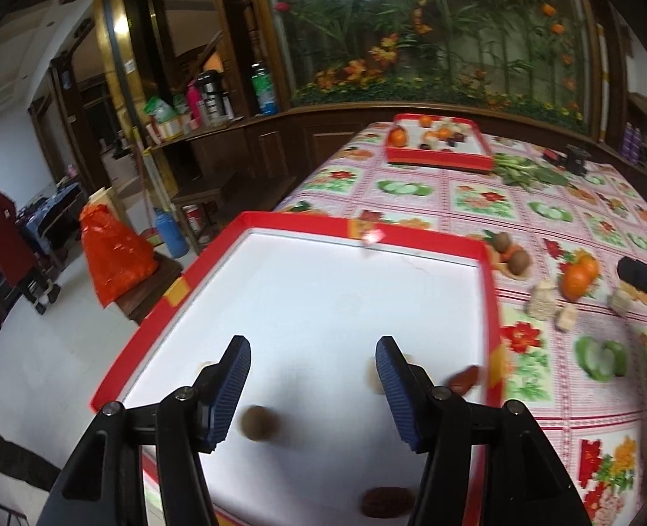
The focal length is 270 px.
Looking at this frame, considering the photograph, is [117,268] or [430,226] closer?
[430,226]

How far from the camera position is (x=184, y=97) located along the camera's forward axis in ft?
4.909

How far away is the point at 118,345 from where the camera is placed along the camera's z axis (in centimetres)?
113.3

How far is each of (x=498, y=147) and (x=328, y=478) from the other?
0.686 m

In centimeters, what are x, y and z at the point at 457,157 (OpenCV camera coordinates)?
(23.0, -18.1, 39.2)

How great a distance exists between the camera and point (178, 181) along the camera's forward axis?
1.780 meters

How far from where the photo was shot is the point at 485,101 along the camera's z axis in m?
0.976

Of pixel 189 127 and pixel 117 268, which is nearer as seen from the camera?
pixel 117 268

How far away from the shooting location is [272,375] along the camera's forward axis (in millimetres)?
173

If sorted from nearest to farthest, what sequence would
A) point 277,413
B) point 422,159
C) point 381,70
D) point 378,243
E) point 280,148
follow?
point 277,413
point 378,243
point 422,159
point 381,70
point 280,148

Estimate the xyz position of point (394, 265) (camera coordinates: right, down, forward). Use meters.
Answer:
(0.067, 0.002, 0.245)

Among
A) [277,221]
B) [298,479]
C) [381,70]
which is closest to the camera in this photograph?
[298,479]

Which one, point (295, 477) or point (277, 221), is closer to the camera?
point (295, 477)

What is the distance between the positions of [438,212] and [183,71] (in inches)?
87.17

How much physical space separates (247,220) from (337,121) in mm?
1185

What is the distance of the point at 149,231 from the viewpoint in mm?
1916

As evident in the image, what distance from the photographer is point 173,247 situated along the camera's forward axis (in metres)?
1.640

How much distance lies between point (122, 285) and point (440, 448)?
37.26 inches

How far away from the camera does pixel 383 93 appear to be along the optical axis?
1.140m

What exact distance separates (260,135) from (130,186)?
11.266 feet

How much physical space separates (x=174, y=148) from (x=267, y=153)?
2.845 ft

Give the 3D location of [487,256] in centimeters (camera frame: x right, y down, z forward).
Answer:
(14.5, -0.7, 20.5)

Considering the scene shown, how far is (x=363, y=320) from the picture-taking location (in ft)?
0.662
